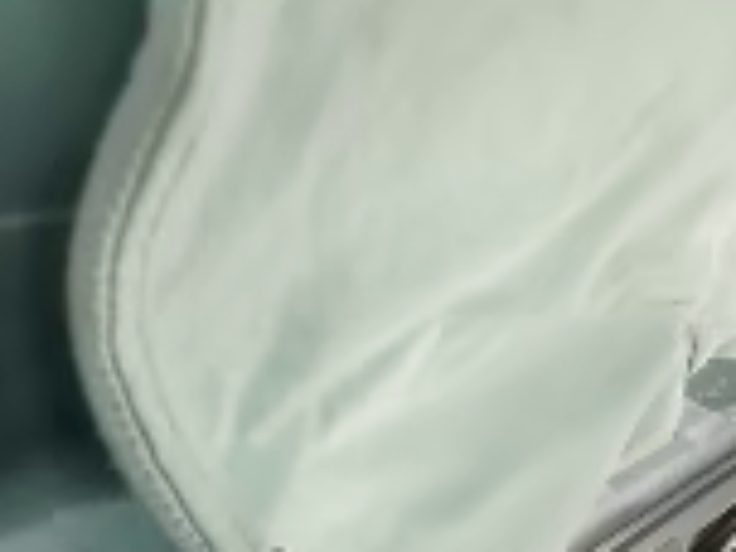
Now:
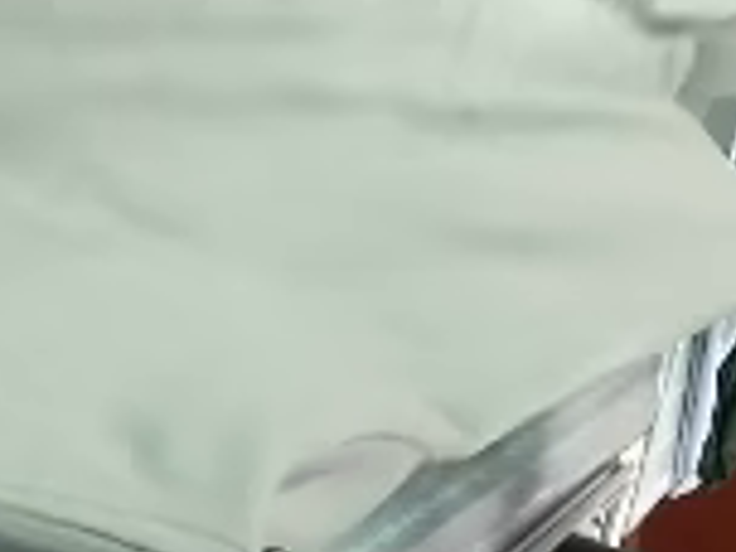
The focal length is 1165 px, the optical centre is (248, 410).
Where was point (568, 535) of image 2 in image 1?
out of view
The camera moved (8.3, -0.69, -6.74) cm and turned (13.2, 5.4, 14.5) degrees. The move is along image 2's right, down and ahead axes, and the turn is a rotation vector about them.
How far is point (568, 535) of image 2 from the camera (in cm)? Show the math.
Same point in image 1: out of view, so can't triangulate
Depth ≈ 72.8 cm
